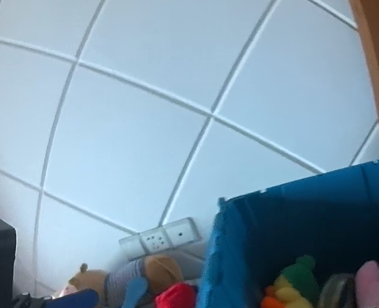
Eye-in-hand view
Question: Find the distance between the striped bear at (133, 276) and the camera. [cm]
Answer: approx. 74.1 centimetres

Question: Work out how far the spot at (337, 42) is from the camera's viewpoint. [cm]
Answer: approx. 66.4 centimetres

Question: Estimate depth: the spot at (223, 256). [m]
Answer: approx. 0.373 metres

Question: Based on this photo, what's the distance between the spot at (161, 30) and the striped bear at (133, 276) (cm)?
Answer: approx. 66.9 centimetres

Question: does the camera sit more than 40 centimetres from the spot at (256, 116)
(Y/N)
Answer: Y

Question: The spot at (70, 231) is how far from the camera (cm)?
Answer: approx. 89.5 centimetres

